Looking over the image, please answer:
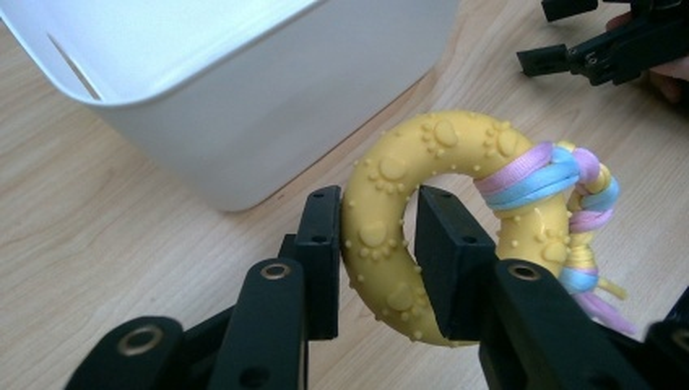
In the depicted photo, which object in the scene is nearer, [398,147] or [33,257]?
[398,147]

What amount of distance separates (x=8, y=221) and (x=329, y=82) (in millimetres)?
277

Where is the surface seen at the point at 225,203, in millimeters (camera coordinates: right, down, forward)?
(-83, 6, 245)

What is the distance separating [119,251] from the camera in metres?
0.264

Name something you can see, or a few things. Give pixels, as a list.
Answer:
- yellow ring toy [372,215]

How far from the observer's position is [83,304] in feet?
0.819

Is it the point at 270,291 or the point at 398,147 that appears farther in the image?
the point at 398,147

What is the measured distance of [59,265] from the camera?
0.261 metres

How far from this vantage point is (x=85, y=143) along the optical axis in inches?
11.85

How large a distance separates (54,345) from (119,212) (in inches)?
3.90

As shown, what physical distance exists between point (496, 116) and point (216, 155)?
235mm

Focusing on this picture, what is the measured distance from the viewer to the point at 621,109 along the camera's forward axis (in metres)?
0.302

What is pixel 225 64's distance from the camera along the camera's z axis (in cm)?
14.4

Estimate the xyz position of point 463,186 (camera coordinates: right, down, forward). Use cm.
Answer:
(9.4, -0.7, 27.7)

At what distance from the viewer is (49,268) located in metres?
0.260

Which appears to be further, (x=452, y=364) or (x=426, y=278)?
(x=452, y=364)

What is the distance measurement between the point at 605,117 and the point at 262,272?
0.342m

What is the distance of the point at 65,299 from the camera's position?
25.1 centimetres
